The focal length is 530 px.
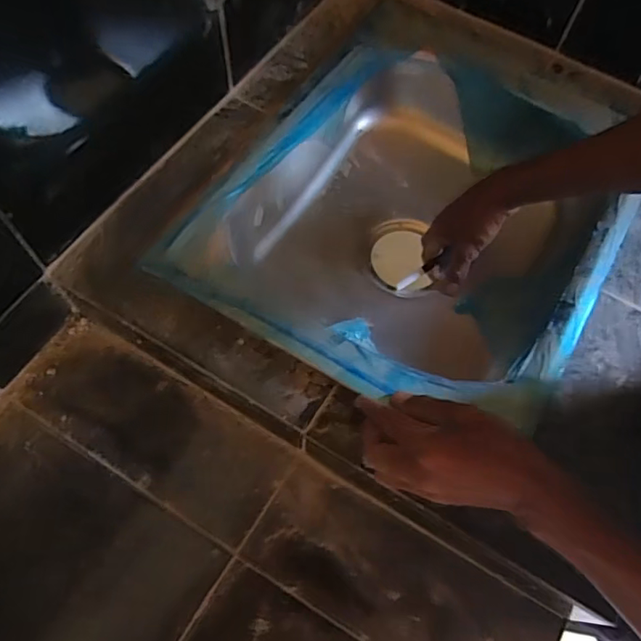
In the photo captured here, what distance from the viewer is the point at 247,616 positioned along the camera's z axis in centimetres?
47.2

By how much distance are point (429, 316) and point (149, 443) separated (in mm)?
353

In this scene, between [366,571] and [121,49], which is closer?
[366,571]

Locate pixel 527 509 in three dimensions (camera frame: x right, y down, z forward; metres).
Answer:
(0.153, 0.141, 0.377)

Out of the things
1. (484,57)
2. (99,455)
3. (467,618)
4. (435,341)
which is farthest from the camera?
(484,57)

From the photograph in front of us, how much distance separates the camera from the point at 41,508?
50.9cm

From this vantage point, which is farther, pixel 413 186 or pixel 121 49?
pixel 121 49

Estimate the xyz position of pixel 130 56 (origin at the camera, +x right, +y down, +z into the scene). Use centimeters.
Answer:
(-31.7, -43.5, 93.6)

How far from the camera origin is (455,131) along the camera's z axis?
733 mm

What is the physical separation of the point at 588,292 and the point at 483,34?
0.396 m

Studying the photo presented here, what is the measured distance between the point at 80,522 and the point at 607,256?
592mm

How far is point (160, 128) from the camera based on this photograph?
67.8 cm

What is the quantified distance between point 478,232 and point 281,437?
1.018 feet

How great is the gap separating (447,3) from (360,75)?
0.180 meters

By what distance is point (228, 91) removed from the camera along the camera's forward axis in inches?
25.83

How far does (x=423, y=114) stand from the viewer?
73.6 centimetres

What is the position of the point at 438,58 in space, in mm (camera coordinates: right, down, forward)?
(152, -331, 708)

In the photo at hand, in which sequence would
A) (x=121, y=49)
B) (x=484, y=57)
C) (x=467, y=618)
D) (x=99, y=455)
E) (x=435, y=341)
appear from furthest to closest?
(x=121, y=49)
(x=484, y=57)
(x=435, y=341)
(x=99, y=455)
(x=467, y=618)

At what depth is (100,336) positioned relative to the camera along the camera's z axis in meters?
0.587

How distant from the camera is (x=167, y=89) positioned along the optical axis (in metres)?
0.675

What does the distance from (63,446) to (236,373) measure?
20.7 centimetres

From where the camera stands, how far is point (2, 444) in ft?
1.739
